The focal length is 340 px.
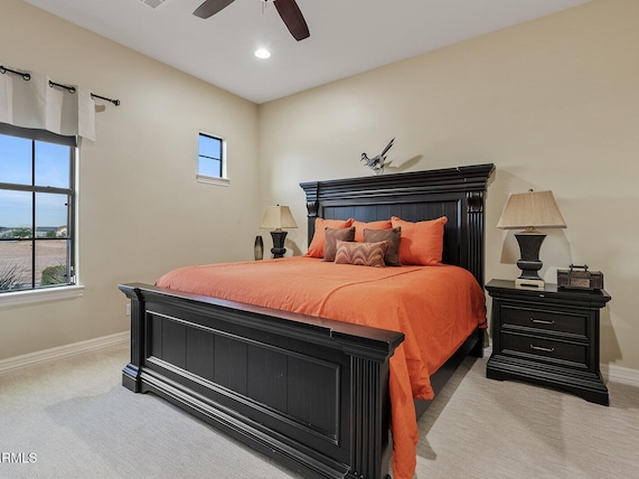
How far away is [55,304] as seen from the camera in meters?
2.89

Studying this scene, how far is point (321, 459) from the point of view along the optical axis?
1.46m

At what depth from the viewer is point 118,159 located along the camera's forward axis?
3.30m

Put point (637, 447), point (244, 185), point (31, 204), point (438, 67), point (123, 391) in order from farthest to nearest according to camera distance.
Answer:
point (244, 185) → point (438, 67) → point (31, 204) → point (123, 391) → point (637, 447)

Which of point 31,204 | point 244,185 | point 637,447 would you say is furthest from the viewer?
point 244,185

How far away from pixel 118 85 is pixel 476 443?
4061 mm

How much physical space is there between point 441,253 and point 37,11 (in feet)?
13.0

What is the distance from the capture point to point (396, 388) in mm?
1339

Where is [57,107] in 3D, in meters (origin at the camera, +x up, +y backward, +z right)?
(1.10, -2.82, -2.19)

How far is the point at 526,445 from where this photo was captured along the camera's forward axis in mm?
1735

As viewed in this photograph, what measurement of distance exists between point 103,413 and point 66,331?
134 cm

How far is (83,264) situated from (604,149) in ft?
14.6

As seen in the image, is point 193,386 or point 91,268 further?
point 91,268

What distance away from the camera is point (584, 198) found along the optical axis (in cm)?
271

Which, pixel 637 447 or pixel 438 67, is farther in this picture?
pixel 438 67

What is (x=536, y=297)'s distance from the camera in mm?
2432

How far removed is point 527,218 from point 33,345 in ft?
13.1

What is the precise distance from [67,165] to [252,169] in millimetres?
2228

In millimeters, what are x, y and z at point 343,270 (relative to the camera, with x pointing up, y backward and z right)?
(-222, -2463, 169)

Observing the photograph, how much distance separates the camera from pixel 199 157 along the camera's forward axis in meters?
4.19

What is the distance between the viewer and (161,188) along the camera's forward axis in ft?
12.1

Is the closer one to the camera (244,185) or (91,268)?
(91,268)

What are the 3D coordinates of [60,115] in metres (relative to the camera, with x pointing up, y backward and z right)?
(1.05, -2.86, -2.19)
